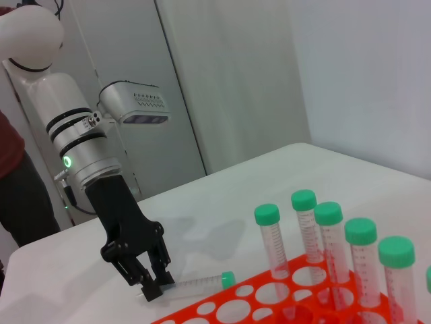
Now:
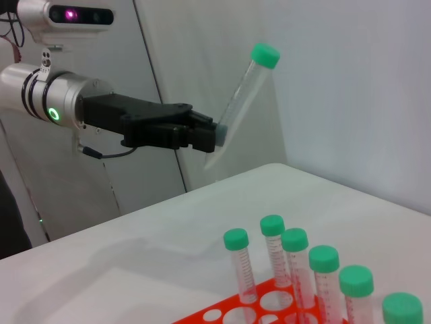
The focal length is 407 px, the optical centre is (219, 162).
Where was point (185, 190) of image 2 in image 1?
[206, 173]
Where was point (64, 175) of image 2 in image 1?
hidden
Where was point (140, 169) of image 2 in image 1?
[161, 154]
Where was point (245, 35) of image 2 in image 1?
[264, 13]
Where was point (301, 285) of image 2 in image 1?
[335, 260]
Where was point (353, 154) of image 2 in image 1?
[382, 129]
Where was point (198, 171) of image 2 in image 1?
[218, 155]
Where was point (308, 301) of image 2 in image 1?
[342, 276]
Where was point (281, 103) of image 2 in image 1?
[305, 80]
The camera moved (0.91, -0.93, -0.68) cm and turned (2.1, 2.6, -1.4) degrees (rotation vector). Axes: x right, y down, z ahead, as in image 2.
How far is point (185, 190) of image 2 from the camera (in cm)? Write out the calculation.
Same point in image 1: (206, 173)
Lens distortion: small
Corrected for the turn = (206, 173) rotated by (-2.1, -2.6, 1.4) degrees = (187, 187)
Parallax in y = 187 - 190 = -3 px, too small to triangulate
Depth by eye ~ 246.6 cm
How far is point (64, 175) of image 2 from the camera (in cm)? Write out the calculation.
Same point in image 1: hidden, so can't triangulate
Depth by eye ~ 220.3 cm
